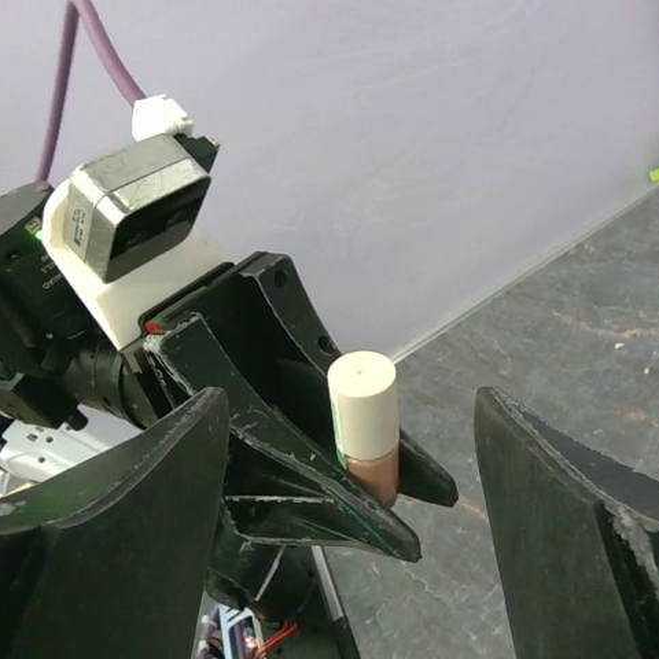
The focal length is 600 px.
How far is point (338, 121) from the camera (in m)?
0.69
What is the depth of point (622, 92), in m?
0.78
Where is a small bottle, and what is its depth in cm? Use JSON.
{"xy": [363, 371], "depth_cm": 20.1}
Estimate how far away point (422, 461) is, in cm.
23.3
